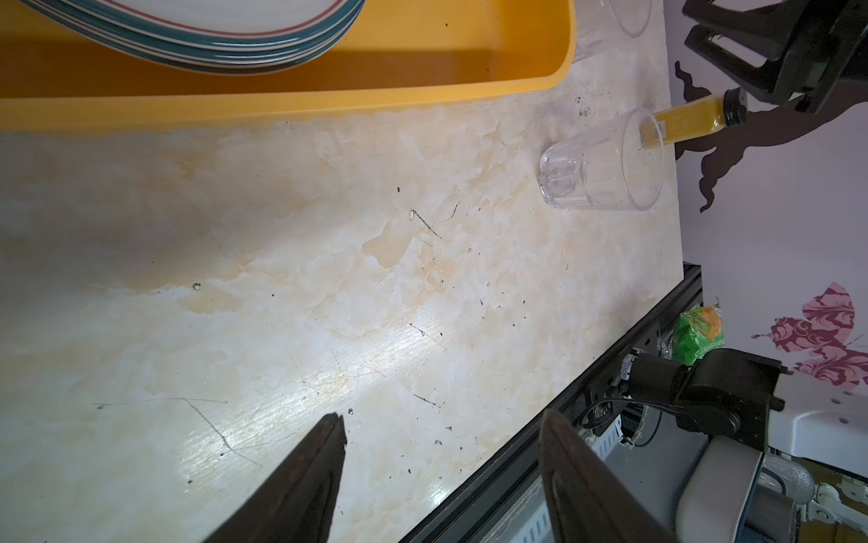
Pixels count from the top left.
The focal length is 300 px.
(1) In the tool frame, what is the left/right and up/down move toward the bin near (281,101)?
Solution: Left by 63 mm, up by 86 mm
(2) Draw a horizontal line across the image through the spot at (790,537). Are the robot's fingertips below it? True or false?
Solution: False
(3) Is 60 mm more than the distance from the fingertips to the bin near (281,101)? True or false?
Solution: False
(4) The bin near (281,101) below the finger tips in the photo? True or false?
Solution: False
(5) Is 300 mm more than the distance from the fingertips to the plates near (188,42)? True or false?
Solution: True
